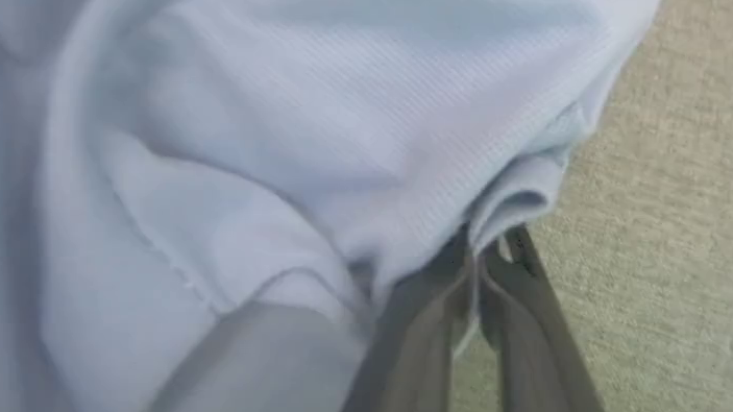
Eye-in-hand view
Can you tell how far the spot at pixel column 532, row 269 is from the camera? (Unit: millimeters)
82 millimeters
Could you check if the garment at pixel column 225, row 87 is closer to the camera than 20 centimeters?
yep
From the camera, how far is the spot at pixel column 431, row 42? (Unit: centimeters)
10.1 centimeters
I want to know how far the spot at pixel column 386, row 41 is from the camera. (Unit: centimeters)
10.4 centimeters
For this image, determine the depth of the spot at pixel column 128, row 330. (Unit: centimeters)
10.7 centimeters
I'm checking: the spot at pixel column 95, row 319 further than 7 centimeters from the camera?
yep
